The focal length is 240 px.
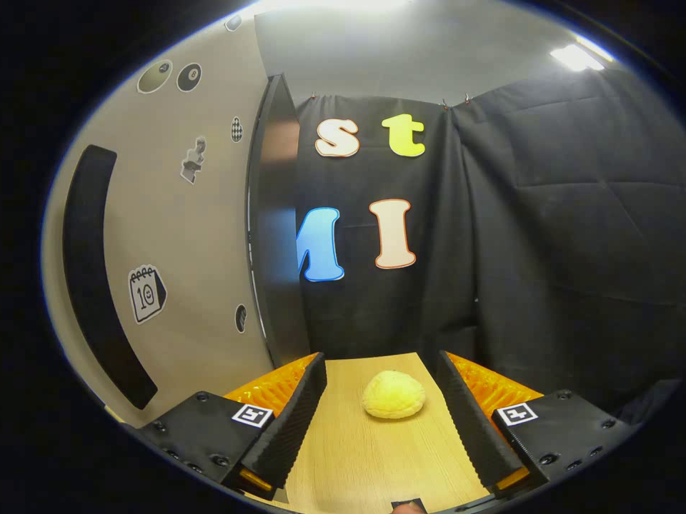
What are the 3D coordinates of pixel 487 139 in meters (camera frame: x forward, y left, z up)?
(0.659, -0.552, 0.552)

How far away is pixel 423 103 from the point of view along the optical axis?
84.5 cm

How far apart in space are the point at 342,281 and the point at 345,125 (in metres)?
0.755

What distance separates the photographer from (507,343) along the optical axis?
2.034ft

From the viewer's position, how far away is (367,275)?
0.821m

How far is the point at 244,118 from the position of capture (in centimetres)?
29.0

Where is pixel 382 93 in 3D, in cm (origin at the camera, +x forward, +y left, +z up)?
(88.7, -15.6, 97.4)

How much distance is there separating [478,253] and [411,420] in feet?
2.288

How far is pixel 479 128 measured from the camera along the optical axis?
68.2 cm

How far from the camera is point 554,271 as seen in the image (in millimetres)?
480

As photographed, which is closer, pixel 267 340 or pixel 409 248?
pixel 267 340

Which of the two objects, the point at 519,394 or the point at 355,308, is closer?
the point at 519,394

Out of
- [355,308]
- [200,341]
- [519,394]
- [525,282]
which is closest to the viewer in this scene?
[519,394]

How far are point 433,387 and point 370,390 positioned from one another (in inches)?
7.48

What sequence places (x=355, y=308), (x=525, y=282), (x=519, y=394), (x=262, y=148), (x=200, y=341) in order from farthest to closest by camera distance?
(x=355, y=308)
(x=525, y=282)
(x=262, y=148)
(x=200, y=341)
(x=519, y=394)

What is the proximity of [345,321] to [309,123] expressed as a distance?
957mm

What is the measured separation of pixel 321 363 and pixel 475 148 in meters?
1.008

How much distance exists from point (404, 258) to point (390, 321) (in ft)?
0.928

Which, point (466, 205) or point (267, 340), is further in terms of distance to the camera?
point (466, 205)

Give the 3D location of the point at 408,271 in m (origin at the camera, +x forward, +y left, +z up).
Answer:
(0.821, -0.244, -0.062)

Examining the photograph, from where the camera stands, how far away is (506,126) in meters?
0.564

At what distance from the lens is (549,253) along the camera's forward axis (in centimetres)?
49.9

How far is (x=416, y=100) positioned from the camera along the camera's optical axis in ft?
2.851
